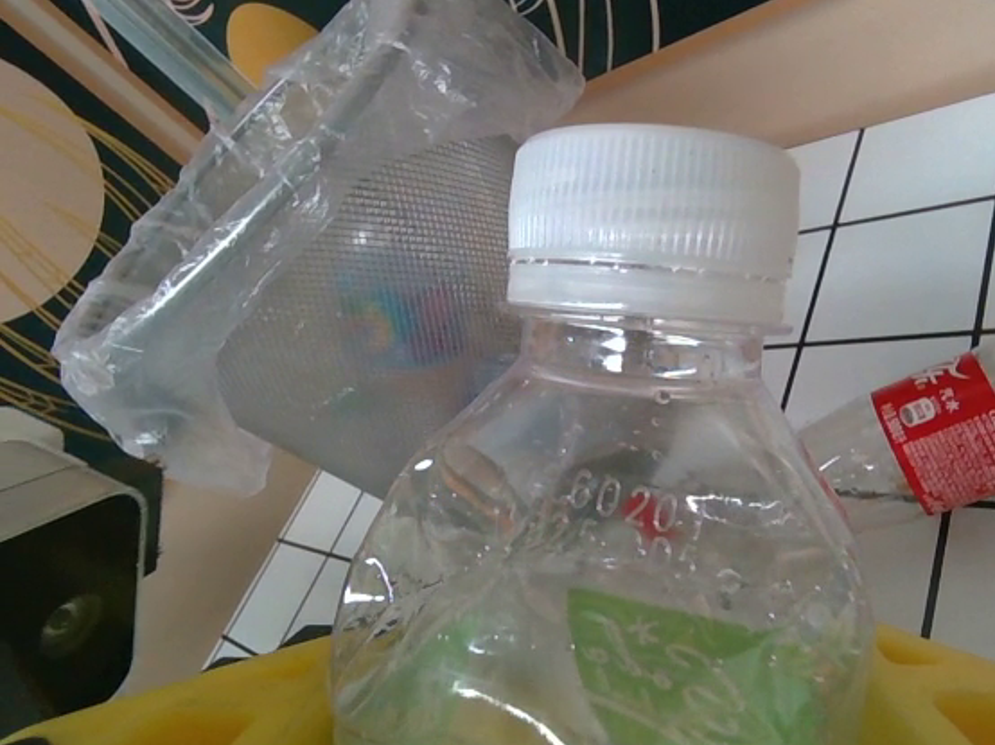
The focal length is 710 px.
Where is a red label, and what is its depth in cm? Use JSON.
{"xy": [952, 435], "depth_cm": 28.9}
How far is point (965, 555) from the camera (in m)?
0.315
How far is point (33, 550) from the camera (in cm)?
10.3
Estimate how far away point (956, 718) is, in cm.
6.9
